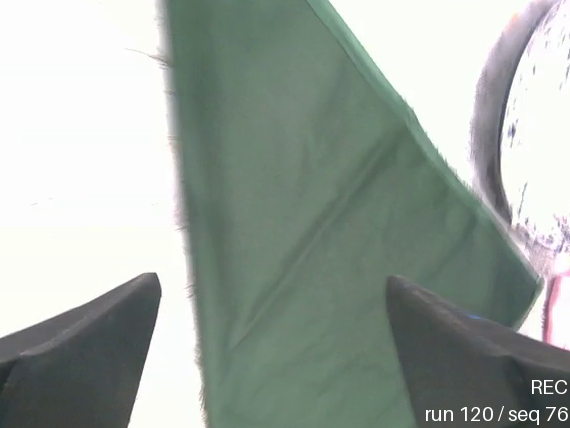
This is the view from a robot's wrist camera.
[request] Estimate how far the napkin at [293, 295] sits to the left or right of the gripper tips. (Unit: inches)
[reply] right 0.5 inches
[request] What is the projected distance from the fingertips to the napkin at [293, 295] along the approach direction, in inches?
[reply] roughly 2.4 inches
